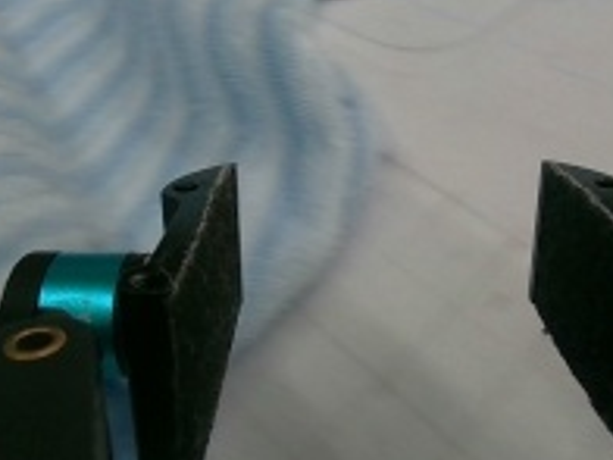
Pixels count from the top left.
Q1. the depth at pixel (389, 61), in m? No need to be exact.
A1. 0.20

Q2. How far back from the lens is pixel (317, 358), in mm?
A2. 146

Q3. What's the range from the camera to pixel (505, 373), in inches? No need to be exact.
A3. 5

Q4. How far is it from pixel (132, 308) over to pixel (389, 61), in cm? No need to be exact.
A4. 15

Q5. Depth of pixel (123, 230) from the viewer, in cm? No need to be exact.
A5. 17

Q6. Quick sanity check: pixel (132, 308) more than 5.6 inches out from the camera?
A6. nope

